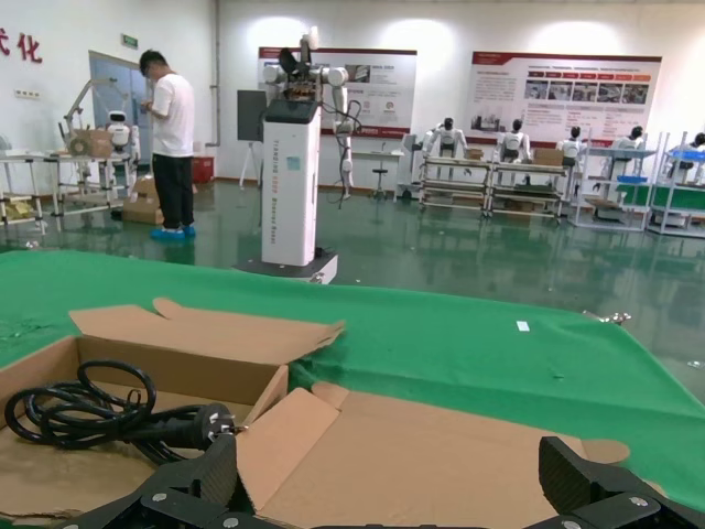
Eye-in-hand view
Prompt: From where this photo was taken, how far away is the point at (x=521, y=413)?
Options: 0.48 m | 0.25 m
Response: 0.48 m

Prompt: How much distance lies between the point at (x=105, y=191) and the point at (x=45, y=244), point to point?
Options: 3.68 m | 2.23 m | 1.35 m
Response: 1.35 m

Prompt: In this image, which is closer: the point at (x=202, y=176) or the point at (x=105, y=191)?
Options: the point at (x=202, y=176) | the point at (x=105, y=191)
Response: the point at (x=105, y=191)

Prompt: depth of the point at (x=473, y=114)
Options: 6.17 m | 3.25 m
Response: 6.17 m

Prompt: Give the range difference of the point at (x=245, y=150) relative to the point at (x=45, y=244).
Options: 3.07 m | 6.58 m | 0.67 m | 1.44 m
Response: 3.07 m

Prompt: Find the distance between the point at (x=521, y=413) and the point at (x=245, y=150).
Options: 6.99 m | 13.95 m
Response: 6.99 m

Prompt: Please report the distance between the lens and the point at (x=511, y=79).
Options: 5.95 m | 9.71 m
Response: 5.95 m

